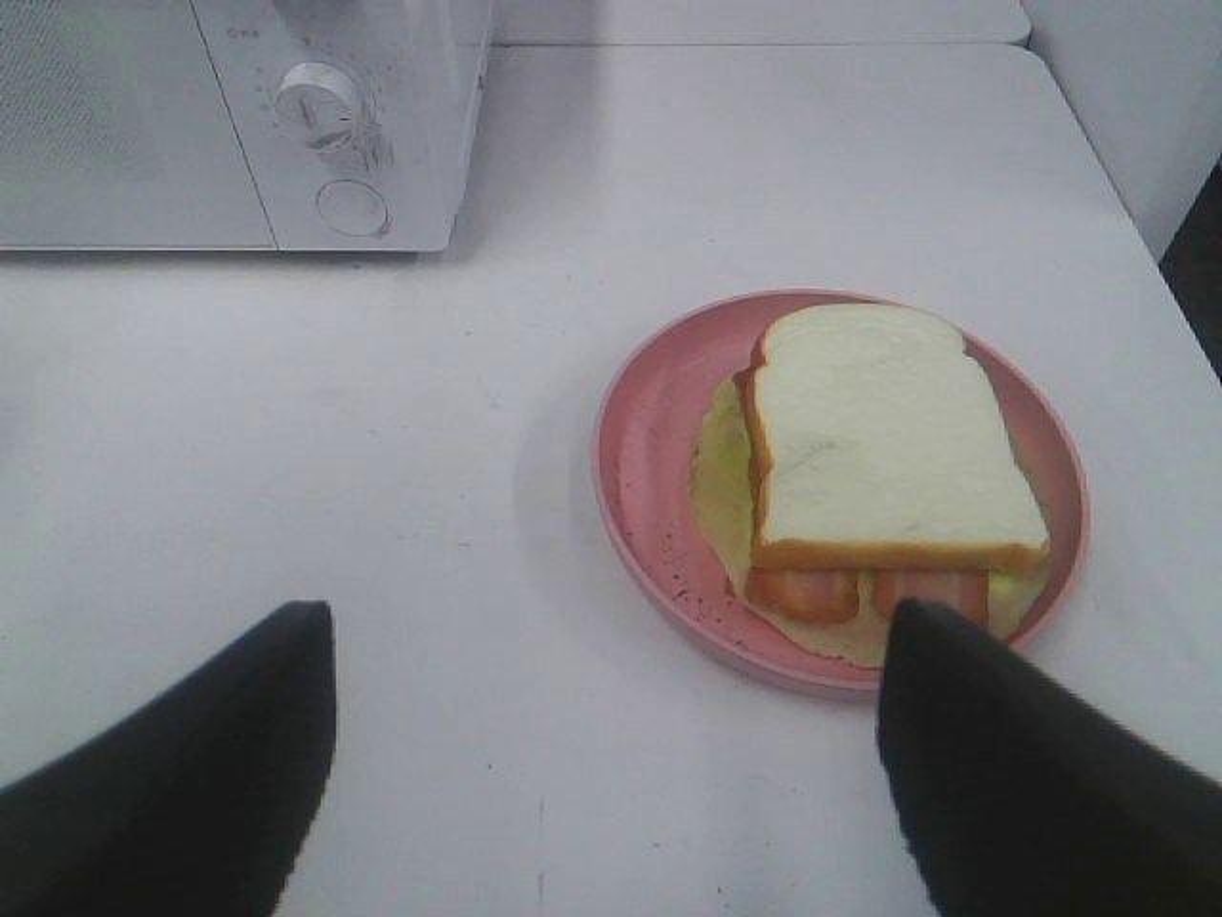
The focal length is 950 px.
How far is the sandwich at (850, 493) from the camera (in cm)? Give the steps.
Physical size ≈ 12.8 cm
Edge pixels: (715, 549), (1006, 430)
Size in pixels = √((1006 − 715)² + (549 − 430)²) = 314 px
Depth = focal length × physical size ÷ size in pixels = 950 × 12.8 ÷ 314 = 38.7 cm
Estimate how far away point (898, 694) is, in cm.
11.6
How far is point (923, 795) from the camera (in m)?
0.109
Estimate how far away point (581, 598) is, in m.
0.404
